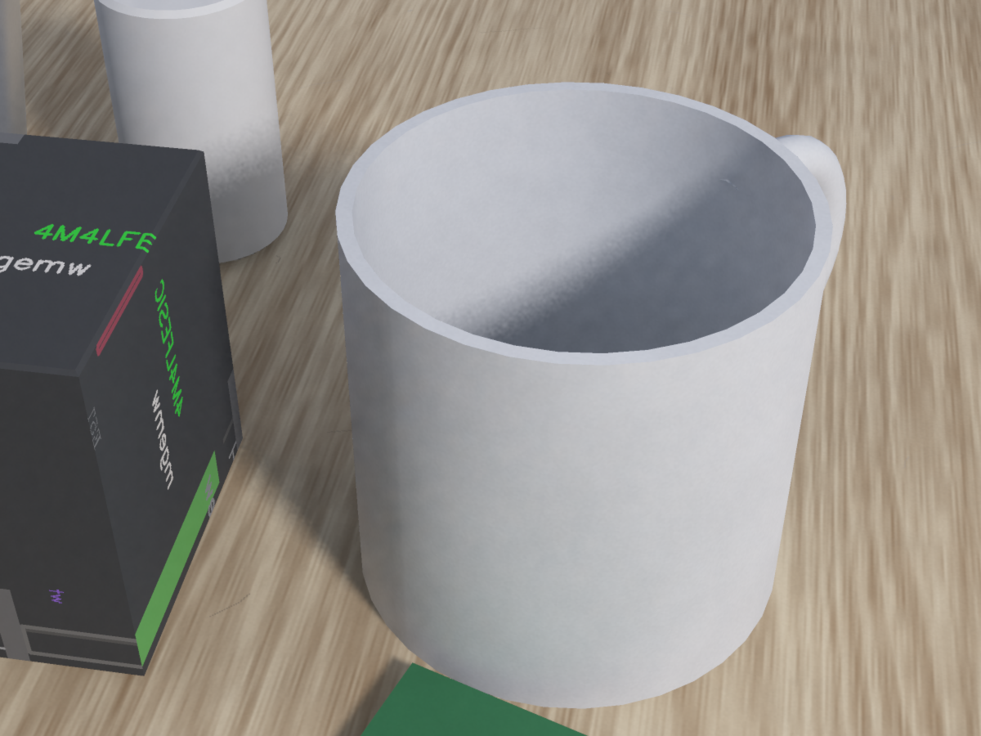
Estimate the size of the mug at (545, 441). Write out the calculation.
Real size ~ 12.5 cm
Endpoints: (495, 696), (616, 84)
Size in the image = sqrt((616 - 495)**2 + (696 - 84)**2) = 624 px
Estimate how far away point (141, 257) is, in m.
0.291
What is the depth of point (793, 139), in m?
0.327
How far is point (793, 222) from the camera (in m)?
0.302
